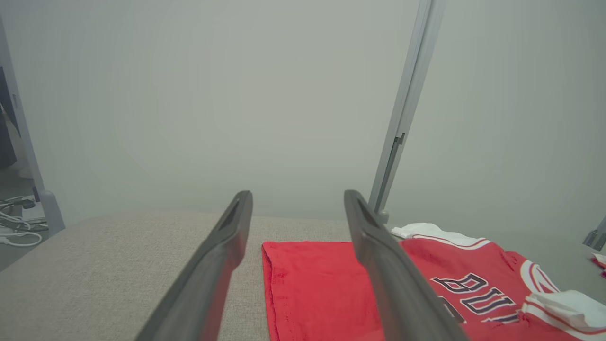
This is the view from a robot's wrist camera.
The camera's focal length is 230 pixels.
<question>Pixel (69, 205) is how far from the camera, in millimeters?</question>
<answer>665 mm</answer>
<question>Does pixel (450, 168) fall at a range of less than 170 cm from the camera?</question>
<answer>yes</answer>
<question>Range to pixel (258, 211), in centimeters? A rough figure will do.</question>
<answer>72 cm</answer>
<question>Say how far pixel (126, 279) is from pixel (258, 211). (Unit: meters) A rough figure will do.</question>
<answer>0.47 m</answer>
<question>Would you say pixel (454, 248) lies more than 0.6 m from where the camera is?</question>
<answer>no</answer>
